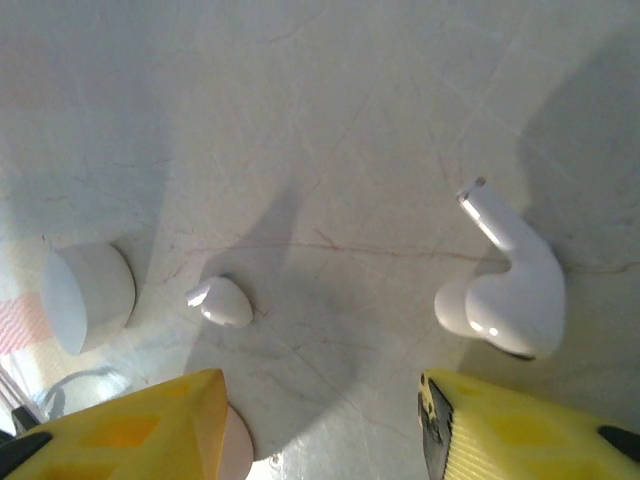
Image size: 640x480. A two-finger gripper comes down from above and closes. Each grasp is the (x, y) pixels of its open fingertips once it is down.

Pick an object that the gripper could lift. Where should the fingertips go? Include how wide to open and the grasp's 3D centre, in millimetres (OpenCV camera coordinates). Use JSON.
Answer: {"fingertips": [[217, 213], [232, 366]], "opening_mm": 56, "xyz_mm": [-30, 18, 133]}

